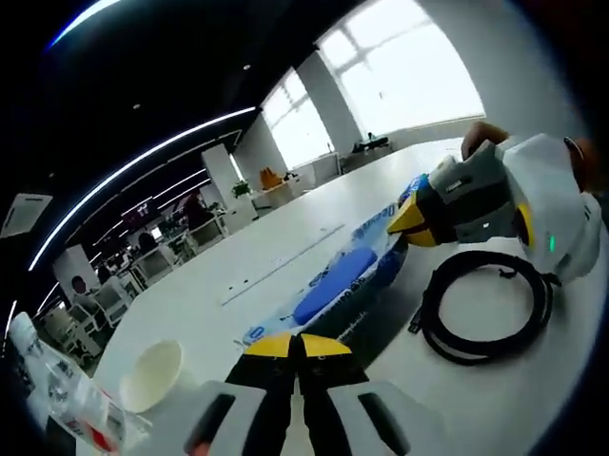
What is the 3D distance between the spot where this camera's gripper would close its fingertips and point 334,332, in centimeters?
3.0

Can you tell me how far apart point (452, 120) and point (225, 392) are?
92.72 inches

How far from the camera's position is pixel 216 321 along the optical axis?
279 mm

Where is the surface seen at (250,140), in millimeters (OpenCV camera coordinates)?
(-1440, -2872, 5066)

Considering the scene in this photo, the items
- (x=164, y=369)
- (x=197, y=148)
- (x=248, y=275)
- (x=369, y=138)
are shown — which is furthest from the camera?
(x=197, y=148)

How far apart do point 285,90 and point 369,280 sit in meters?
4.186

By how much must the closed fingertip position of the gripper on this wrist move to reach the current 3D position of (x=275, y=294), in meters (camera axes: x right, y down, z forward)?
(-0.036, 0.026, 0.165)

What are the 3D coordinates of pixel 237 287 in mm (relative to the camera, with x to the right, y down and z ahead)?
(-122, 86, 364)

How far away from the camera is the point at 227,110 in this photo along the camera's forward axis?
3567 millimetres

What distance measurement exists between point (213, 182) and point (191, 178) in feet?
2.539

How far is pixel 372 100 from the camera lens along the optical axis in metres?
1.973

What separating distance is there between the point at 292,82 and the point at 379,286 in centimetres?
397.2

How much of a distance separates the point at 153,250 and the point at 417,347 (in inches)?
99.47

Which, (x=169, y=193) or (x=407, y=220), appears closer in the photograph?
(x=407, y=220)

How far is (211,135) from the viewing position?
4399 mm

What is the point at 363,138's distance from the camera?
95.21 inches

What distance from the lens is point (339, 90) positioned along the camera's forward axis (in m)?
2.202

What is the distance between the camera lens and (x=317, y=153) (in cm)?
347.0

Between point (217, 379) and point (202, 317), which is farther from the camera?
point (202, 317)

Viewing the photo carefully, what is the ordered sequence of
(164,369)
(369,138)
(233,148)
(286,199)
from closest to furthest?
(164,369), (369,138), (286,199), (233,148)

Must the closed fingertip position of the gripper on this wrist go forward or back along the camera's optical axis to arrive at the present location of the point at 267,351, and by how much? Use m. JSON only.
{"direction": "back", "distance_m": 0.037}

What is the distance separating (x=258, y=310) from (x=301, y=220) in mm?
369

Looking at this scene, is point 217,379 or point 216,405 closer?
point 216,405

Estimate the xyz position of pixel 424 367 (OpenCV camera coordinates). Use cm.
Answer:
(8.9, 9.1, 10.5)

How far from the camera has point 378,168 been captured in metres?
0.907

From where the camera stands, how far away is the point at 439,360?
10.2 cm

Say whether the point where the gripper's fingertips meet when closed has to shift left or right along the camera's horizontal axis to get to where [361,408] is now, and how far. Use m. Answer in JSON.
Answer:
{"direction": "right", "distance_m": 0.021}
